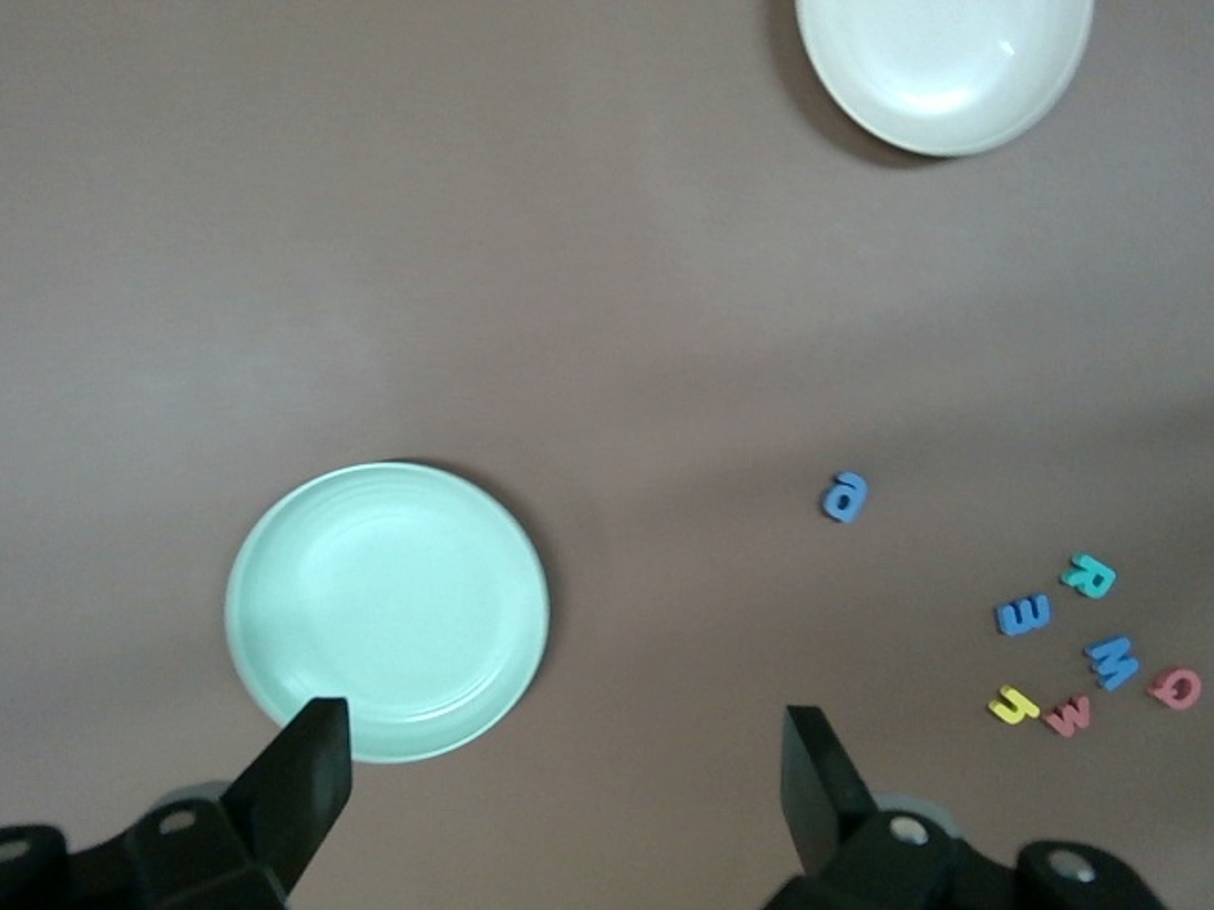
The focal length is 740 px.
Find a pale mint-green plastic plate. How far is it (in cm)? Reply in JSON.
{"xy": [389, 592], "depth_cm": 48.8}
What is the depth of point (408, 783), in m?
0.513
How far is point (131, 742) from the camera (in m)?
0.487
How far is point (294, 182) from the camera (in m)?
0.455
